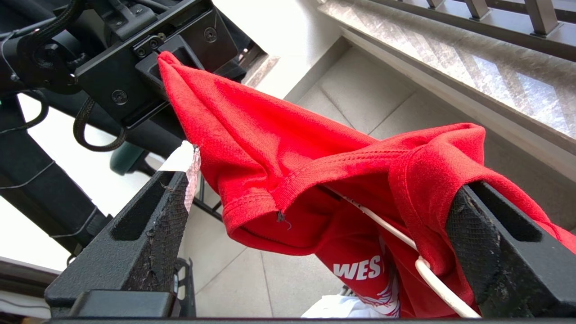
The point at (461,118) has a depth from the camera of 29.7 in.
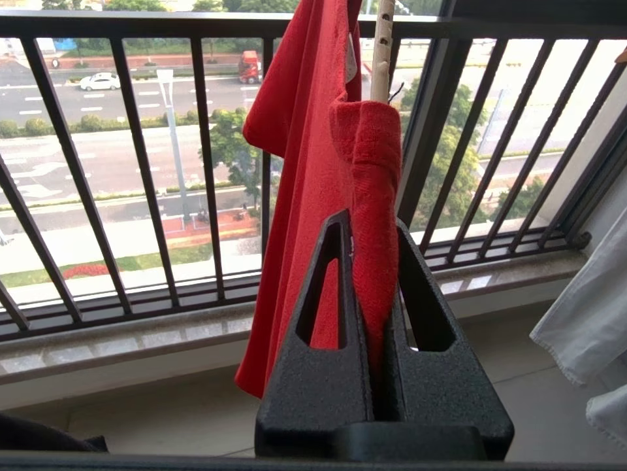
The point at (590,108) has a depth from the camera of 50.7 in.
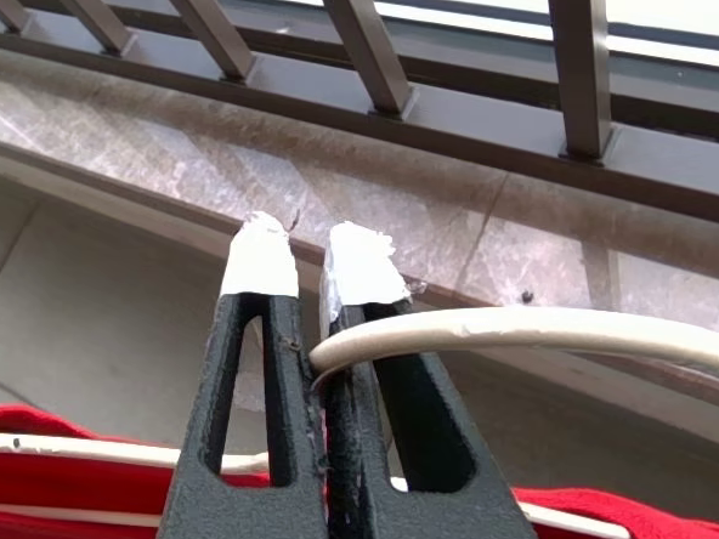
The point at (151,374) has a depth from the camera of 32.0 in.
